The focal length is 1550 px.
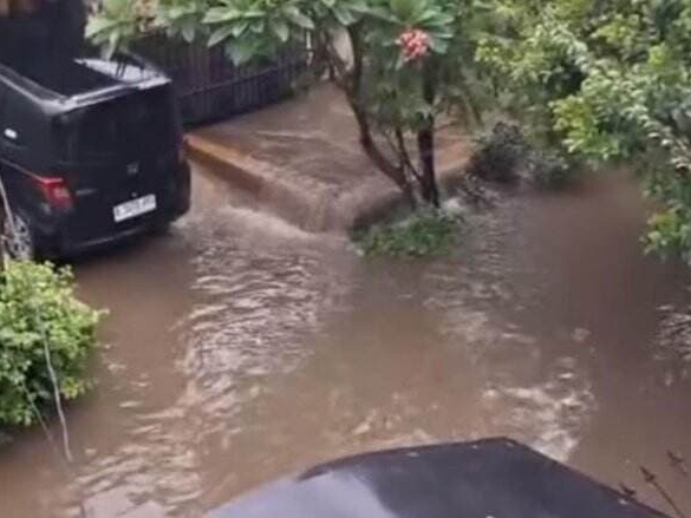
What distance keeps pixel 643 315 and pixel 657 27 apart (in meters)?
3.46

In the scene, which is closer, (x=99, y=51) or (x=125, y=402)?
(x=125, y=402)

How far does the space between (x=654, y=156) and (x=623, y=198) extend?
216 inches

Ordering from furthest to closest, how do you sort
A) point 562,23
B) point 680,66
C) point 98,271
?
point 98,271
point 562,23
point 680,66

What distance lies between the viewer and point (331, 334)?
1041 cm

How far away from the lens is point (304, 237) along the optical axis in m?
11.8

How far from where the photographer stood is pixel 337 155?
42.3ft

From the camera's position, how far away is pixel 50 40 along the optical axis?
1204 cm

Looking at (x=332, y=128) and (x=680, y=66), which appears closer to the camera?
(x=680, y=66)

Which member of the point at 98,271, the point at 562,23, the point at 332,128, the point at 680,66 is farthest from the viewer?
the point at 332,128

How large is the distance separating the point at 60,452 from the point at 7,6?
6.41m

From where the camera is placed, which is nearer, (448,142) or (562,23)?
(562,23)

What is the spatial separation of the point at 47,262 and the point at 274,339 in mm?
1758

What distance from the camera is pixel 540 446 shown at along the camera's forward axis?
9.09m

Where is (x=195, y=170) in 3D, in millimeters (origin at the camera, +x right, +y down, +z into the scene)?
(-1260, -744, 13041)

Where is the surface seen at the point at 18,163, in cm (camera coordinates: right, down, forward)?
(-232, -68, 1100)

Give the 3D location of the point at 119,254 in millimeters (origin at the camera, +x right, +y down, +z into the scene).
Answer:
(-1673, -35, 11511)

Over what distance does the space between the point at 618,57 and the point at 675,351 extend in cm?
284

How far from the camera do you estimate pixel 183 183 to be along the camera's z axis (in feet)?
37.8

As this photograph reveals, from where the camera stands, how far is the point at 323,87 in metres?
14.2

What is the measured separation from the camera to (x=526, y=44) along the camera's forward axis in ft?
28.0

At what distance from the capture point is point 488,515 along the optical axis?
5.18 m

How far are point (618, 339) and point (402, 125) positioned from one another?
2335mm
